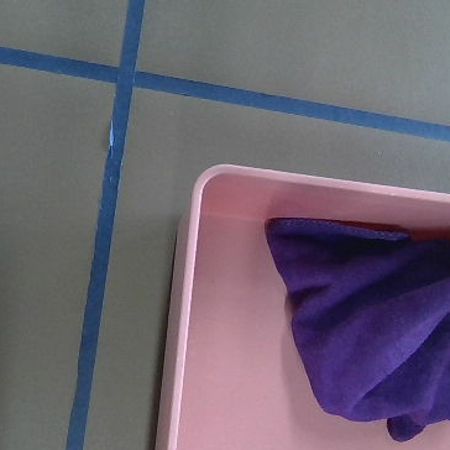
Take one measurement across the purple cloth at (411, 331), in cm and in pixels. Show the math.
True size ≈ 12.6 cm
Endpoints: (402, 441), (420, 241)
Size in pixels = √((420 − 402)² + (441 − 241)²) = 201 px
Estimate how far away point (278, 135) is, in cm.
36.0
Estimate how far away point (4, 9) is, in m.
0.34
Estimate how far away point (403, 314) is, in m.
0.32
